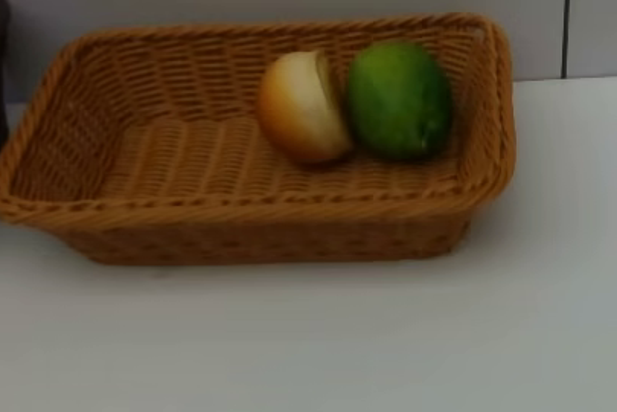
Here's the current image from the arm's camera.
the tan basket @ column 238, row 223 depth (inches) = 18.2
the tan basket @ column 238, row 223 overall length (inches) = 10.9
